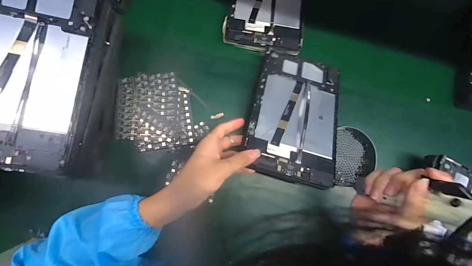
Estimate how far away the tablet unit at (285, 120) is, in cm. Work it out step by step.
Edge pixels: (292, 55), (292, 183)
Actual span ≈ 22.3 cm
Span in the image = 183 - 55 = 128 px
Focal length ≈ 230 px
Distance from the camera = focal length * actual span / span in the image = 230 * 22.3 / 128 = 40.1 cm
